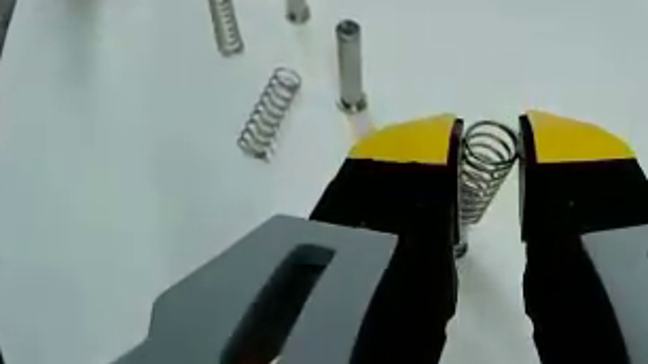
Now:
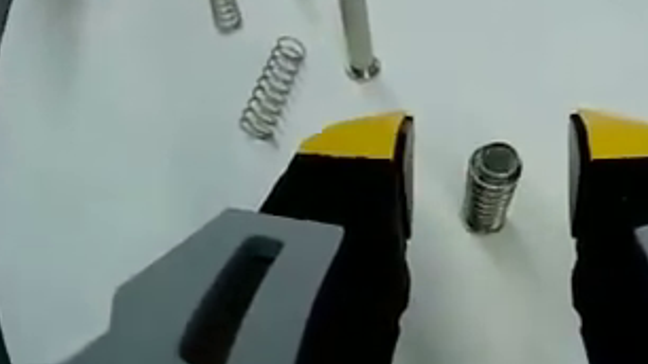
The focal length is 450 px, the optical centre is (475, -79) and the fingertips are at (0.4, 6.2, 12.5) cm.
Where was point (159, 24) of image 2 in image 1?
[165, 40]
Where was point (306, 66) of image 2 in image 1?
[300, 95]
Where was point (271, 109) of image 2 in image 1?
[266, 131]
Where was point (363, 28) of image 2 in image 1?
[355, 69]
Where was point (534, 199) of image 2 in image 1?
[490, 236]
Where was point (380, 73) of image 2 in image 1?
[366, 107]
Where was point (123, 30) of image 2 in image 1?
[130, 41]
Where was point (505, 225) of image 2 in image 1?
[467, 252]
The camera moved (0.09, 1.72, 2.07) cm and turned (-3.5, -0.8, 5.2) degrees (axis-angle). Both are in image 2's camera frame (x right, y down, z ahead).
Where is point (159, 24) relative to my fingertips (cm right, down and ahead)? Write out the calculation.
In image 1: (165, 40)
Lens distortion: large, but it has little effect on this depth
Corrected for the turn = (165, 40) rotated by (3.5, 0.8, -5.2) degrees = (189, 37)
Shift in x = 189 - 159 = 30 px
Pixels from centre = 189 - 475 = -286 px
Depth = (focal length * move right - pixels from centre * move ahead) / shift = (450 * 0.09 - (-286) * 2.07) / 30 = (40.5 - (-592.02)) / 30 = 632.52 / 30 = 21.1 cm
Right of the camera ≈ -18.5 cm
Down from the camera ≈ 6.1 cm
From the fingertips = (right, down, depth) - fingertips = (-18.5, 6.1, 21.1) - (0.4, 6.2, 12.5) = (-18.9, -0.1, 8.6) cm
Would closing now pinch that exact spot? no
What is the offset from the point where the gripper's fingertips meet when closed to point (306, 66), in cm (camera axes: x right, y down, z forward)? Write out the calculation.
In image 1: (300, 95)
Lens distortion: too large to triangulate
Depth ≈ 20.1 cm
Right of the camera ≈ -8.3 cm
Down from the camera ≈ 7.1 cm
From the fingertips = (right, down, depth) - fingertips = (-8.3, 7.1, 20.1) - (0.4, 6.2, 12.5) = (-8.7, 0.9, 7.6) cm
Would closing now pinch that exact spot? no
